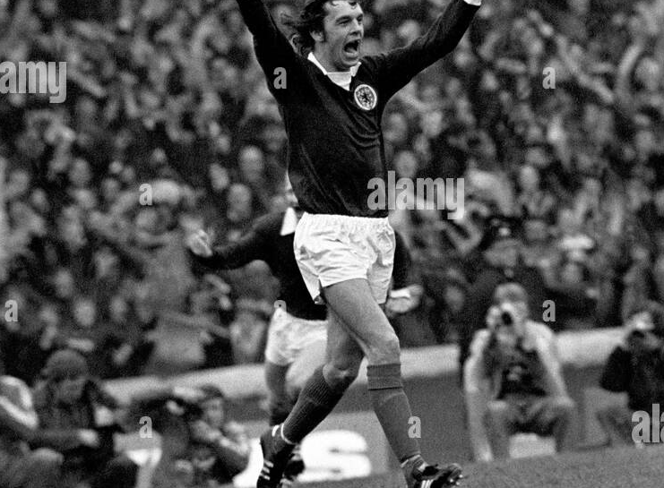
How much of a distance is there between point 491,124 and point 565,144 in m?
0.61

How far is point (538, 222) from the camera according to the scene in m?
13.4

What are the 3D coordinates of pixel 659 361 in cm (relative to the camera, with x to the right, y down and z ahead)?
(202, 73, 1167)

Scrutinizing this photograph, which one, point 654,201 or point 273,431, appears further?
point 654,201

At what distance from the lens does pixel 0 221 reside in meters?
13.6

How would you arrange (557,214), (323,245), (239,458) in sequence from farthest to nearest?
(557,214), (239,458), (323,245)

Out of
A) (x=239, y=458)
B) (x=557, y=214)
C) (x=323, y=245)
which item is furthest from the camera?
(x=557, y=214)

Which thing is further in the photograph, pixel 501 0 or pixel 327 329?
pixel 501 0

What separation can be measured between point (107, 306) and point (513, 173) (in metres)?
3.28

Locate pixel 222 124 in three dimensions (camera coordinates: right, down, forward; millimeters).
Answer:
(-837, -921, 14603)

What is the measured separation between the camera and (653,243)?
1361 cm

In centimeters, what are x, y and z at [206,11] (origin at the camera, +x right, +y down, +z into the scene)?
(-105, -195, 1590)

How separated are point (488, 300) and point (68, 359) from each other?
277 centimetres

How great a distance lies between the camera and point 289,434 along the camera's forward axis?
8.55 m

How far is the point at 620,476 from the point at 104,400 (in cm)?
327

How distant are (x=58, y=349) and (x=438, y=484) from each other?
15.7 feet

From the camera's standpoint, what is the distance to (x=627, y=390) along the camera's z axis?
11.9 metres

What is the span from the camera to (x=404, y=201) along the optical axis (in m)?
13.4

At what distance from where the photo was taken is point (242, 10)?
8.05 metres

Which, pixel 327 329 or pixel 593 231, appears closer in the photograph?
pixel 327 329

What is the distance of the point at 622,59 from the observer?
625 inches

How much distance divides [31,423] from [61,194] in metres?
2.88

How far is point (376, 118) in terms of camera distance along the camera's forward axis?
8.45 meters
